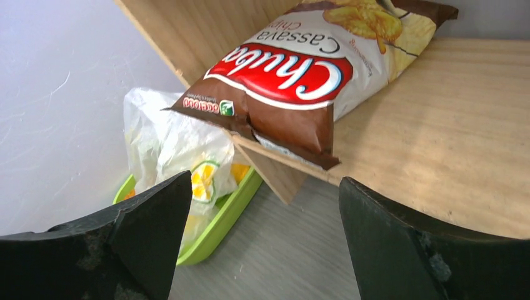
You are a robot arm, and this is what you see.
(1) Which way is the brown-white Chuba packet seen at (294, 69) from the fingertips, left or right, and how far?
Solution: To be in line with the brown-white Chuba packet seen at (294, 69), the fingertips should slide 0.9 inches right.
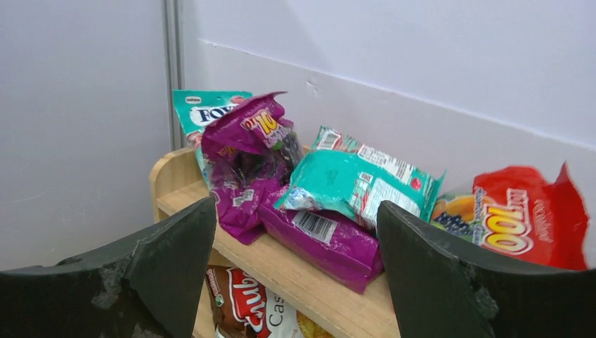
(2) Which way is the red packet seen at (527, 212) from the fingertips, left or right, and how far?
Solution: To be in line with the red packet seen at (527, 212), the fingertips should slide 7.3 inches right.
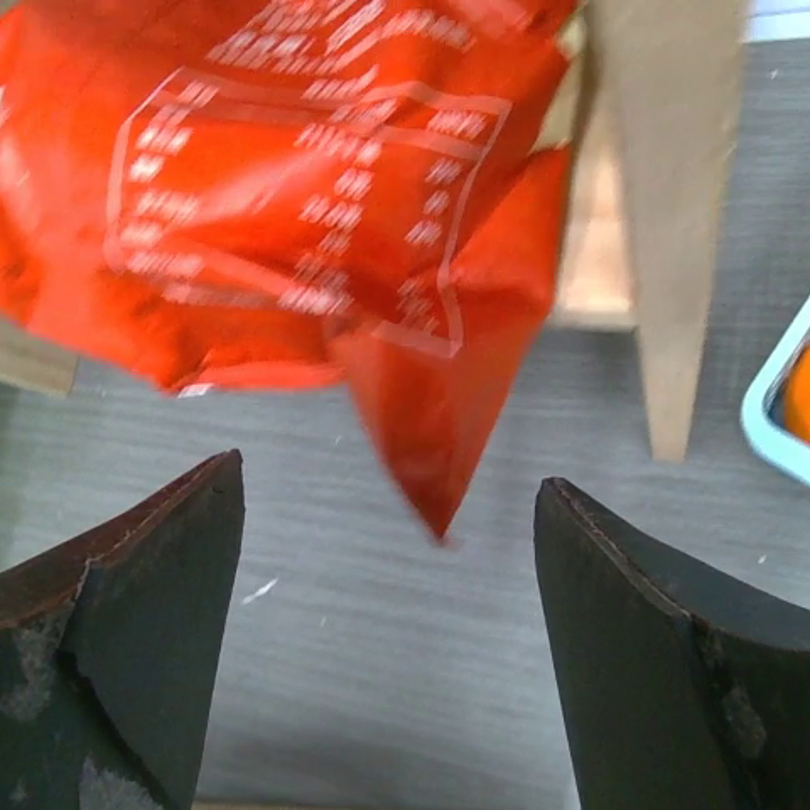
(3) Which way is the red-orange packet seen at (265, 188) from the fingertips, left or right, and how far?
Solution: To be in line with the red-orange packet seen at (265, 188), the fingertips should slide 0.8 inches left.
